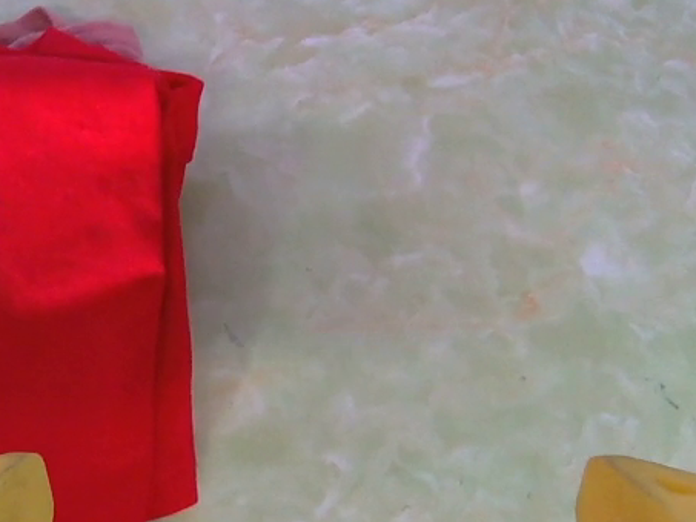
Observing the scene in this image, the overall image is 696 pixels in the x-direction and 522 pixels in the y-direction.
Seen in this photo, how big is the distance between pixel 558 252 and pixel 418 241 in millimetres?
67

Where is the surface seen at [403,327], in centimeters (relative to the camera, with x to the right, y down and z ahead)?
(2.4, 2.9, 26.5)

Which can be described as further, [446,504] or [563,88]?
[563,88]

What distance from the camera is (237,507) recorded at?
23.0 centimetres

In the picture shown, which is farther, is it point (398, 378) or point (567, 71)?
point (567, 71)

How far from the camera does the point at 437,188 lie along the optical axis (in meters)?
0.292

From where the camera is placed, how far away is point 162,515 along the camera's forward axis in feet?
0.672

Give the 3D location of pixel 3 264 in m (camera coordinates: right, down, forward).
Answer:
(-0.120, 0.001, 0.201)

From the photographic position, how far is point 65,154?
20.5 centimetres

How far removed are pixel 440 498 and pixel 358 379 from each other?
0.056m

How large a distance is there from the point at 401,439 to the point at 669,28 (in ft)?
0.909

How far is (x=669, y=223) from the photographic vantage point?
0.304 metres

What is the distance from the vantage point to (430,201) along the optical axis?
0.288 metres

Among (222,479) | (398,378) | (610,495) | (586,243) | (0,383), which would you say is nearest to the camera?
(610,495)

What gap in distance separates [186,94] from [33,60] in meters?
0.056

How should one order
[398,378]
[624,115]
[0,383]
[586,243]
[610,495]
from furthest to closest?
[624,115] → [586,243] → [398,378] → [0,383] → [610,495]

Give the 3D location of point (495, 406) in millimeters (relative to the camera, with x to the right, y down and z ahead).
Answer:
(62, 61, 259)

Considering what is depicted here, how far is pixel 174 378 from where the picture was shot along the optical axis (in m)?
0.219

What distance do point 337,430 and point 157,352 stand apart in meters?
0.080

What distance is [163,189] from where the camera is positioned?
0.222 m

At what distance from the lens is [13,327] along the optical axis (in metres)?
0.198

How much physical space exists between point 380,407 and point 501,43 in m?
0.205

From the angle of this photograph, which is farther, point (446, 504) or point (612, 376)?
point (612, 376)
